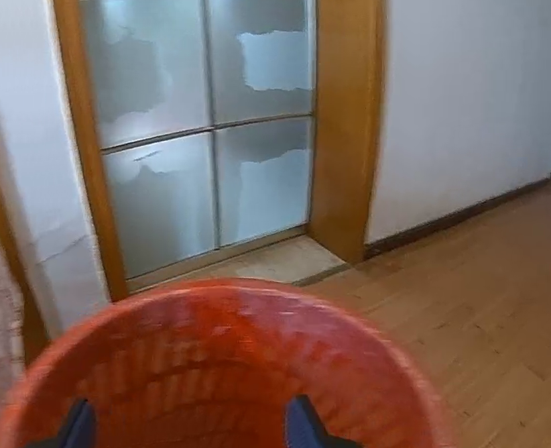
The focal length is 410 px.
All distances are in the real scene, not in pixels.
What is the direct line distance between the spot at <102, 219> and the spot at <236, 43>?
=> 78.3 centimeters
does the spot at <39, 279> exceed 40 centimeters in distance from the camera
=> yep
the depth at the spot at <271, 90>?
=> 150.4 centimeters
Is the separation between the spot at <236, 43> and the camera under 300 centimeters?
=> yep
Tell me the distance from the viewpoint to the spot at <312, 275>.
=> 163.3 centimeters
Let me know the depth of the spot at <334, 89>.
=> 150.4 centimeters
